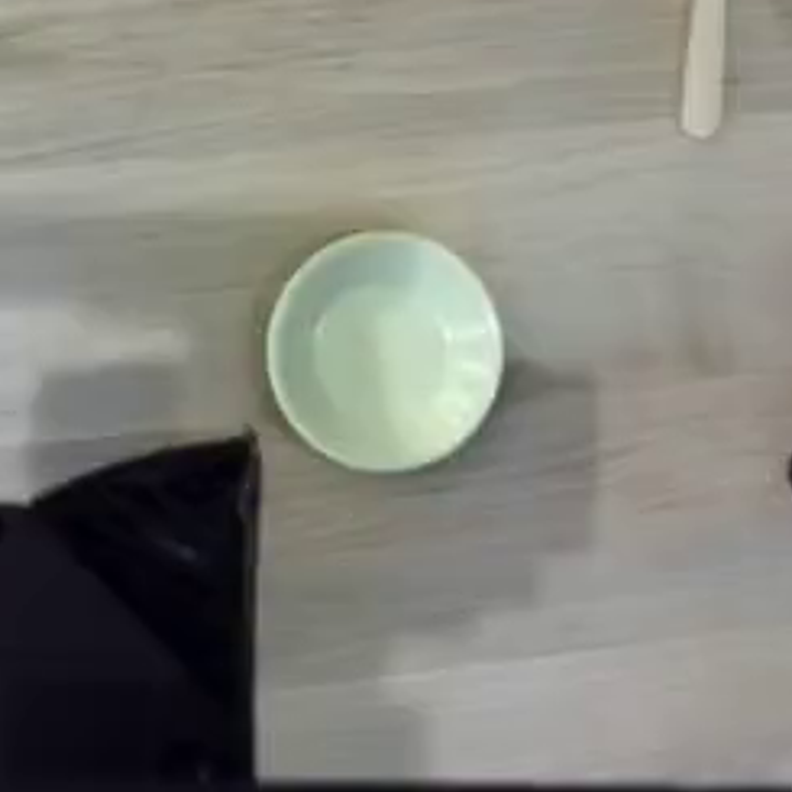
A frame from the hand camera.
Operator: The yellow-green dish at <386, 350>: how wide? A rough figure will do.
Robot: 3 in.
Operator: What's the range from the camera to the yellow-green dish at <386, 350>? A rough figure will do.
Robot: 16 in.
